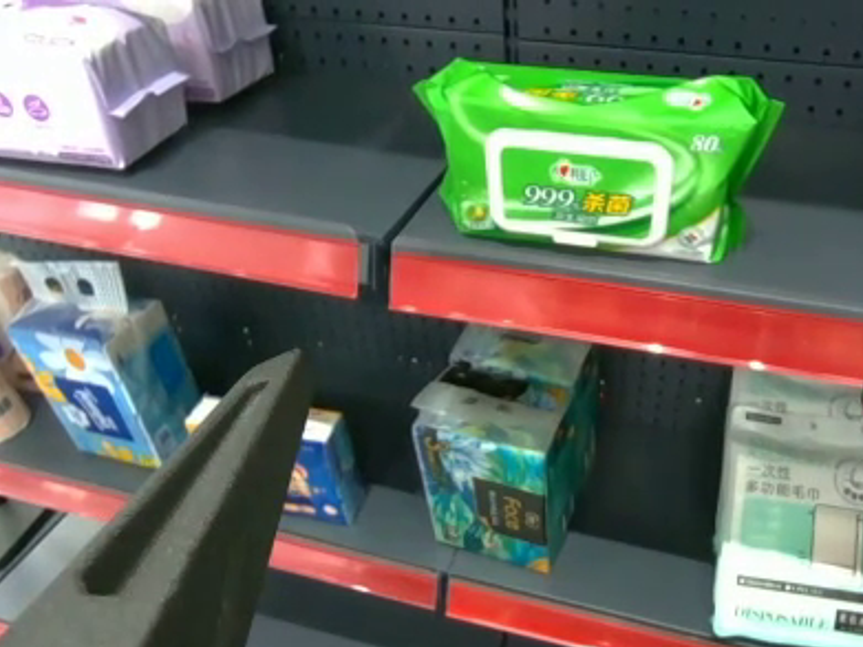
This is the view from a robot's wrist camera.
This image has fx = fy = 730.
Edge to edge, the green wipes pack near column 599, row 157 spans 10.5cm.
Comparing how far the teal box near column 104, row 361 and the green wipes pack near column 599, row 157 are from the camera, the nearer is the green wipes pack.
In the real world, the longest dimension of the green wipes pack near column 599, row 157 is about 18.6cm.
